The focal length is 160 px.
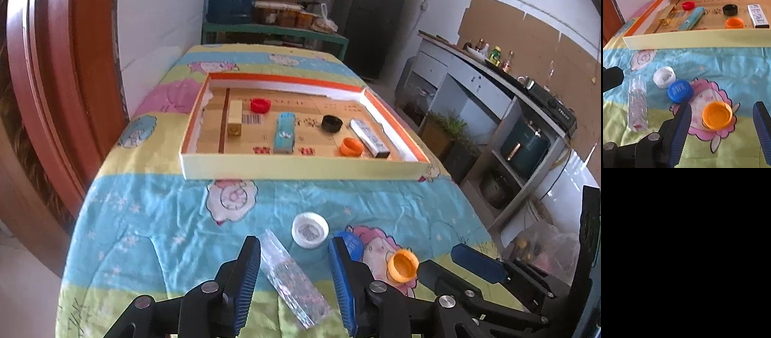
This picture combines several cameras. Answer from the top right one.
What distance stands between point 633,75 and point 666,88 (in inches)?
2.95

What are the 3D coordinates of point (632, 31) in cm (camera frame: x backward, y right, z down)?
(-30.4, -11.7, -10.1)

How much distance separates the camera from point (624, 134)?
19.2 cm

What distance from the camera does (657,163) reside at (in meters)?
0.071

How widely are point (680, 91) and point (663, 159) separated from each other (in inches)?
4.82

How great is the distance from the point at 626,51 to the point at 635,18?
15.2 cm

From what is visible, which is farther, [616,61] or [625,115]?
[616,61]

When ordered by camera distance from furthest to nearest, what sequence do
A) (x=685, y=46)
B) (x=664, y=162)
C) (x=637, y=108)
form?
(x=685, y=46), (x=637, y=108), (x=664, y=162)

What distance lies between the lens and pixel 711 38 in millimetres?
226

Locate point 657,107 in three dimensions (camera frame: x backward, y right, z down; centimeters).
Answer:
(-20.2, -3.9, 3.0)

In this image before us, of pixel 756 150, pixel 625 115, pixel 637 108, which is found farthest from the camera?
pixel 625 115

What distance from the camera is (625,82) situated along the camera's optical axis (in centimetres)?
25.1

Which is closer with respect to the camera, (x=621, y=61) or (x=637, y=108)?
(x=637, y=108)

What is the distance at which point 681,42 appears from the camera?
24.9cm

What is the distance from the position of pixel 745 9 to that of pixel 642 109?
26.6 cm

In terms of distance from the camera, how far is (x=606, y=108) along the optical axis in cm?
22.8

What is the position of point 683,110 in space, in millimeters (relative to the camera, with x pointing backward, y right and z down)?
(-113, -3, 19)

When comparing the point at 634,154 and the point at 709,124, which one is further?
the point at 709,124

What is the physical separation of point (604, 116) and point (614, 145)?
6.49 inches

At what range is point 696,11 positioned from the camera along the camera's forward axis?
30.2 centimetres

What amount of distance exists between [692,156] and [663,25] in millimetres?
272

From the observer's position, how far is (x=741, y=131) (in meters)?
0.151

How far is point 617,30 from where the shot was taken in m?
0.410
